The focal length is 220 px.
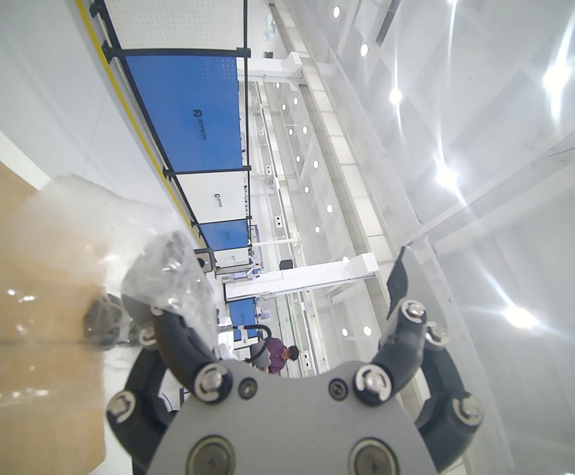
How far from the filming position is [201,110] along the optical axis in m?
2.13

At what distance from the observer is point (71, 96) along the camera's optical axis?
1.20 m

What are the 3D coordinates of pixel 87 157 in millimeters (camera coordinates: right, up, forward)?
(-1375, 534, 1355)

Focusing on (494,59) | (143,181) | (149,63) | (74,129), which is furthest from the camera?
(494,59)

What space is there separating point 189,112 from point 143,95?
0.40m

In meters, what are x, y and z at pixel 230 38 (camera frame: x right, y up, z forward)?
(-0.517, 1.626, 1.671)

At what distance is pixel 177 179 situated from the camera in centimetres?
289.1

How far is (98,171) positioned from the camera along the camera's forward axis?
1468 mm

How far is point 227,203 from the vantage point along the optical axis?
357.5 cm

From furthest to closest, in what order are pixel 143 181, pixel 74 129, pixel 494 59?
1. pixel 494 59
2. pixel 143 181
3. pixel 74 129

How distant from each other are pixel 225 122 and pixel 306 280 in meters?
4.67

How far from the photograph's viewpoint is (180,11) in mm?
1441

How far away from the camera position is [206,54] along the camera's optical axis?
1725mm

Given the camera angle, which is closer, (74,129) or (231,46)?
(74,129)

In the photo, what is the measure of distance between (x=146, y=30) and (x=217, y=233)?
3.22 meters

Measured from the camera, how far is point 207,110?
2.15 m

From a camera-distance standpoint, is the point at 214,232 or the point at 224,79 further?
the point at 214,232

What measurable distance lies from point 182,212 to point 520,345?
6.56 meters

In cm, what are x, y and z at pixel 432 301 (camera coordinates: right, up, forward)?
(5.3, -2.5, 8.1)

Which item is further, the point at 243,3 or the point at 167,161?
the point at 167,161

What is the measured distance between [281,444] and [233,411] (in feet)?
0.05

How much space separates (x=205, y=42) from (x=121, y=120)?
97.7 centimetres

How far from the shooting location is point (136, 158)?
2.03 meters
